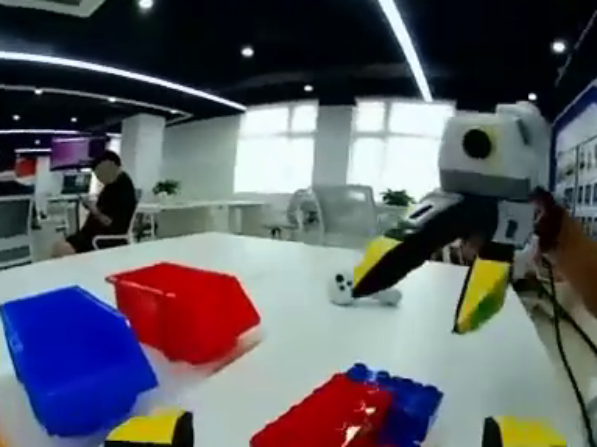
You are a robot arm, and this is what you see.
estimated depth of the spot at [289, 114] = 546 cm.
estimated depth of the spot at [295, 154] = 541 cm.
estimated depth of the spot at [105, 433] = 19 cm.
estimated depth of the spot at [145, 218] = 418 cm.
estimated depth of the spot at [273, 78] = 440 cm.
estimated depth of the spot at [345, 214] = 187 cm.
